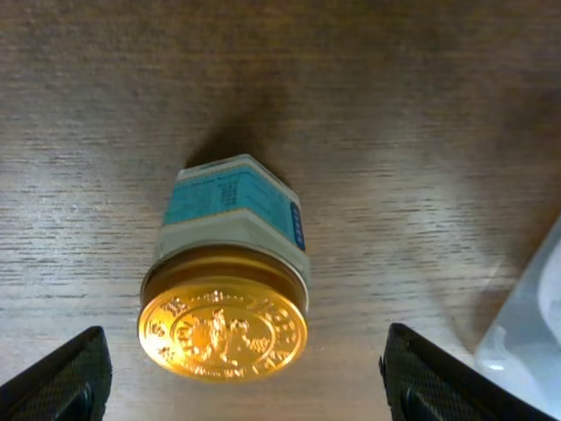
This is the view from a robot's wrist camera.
[INFO] the container at (223, 291) above/below tool axis (wrist cam): Up 0.022 meters
[INFO] gripper lateral delta to the container at (223, 291): Left 0.004 meters
